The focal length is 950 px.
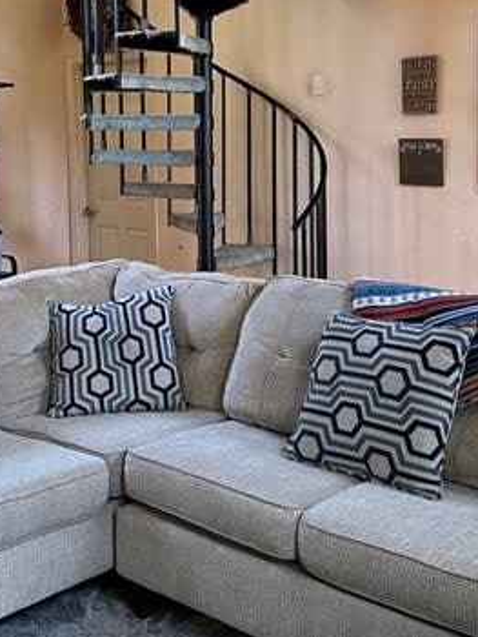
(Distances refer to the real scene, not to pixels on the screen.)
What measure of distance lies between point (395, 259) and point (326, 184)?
0.57m

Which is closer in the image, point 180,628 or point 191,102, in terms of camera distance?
point 180,628

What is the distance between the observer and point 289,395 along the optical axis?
2.93 meters

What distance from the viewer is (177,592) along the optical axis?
2.71 m

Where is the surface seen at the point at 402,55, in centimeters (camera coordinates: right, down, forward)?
(87, -139, 497)

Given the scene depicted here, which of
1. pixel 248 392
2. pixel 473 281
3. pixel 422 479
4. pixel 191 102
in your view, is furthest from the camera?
pixel 191 102

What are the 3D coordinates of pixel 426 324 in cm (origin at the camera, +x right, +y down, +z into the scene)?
(50, 1, 263)

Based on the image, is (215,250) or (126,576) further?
(215,250)

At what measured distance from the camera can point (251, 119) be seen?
561 cm

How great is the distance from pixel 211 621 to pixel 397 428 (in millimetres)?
796

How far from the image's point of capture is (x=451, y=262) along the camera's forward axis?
5.00 metres

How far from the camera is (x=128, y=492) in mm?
2816

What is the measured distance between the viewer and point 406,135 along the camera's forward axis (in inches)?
198

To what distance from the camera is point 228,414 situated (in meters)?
3.13

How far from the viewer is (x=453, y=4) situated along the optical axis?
475cm

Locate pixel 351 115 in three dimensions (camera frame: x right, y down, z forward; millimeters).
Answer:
(625, -1123, 5215)

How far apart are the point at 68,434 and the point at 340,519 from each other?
3.22ft

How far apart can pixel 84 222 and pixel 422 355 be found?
183 inches

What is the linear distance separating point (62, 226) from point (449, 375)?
187 inches

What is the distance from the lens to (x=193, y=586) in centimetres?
266

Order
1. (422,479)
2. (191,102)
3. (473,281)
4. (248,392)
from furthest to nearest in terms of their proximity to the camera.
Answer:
(191,102) > (473,281) > (248,392) > (422,479)

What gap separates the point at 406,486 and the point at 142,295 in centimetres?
120

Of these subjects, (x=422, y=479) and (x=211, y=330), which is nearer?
(x=422, y=479)
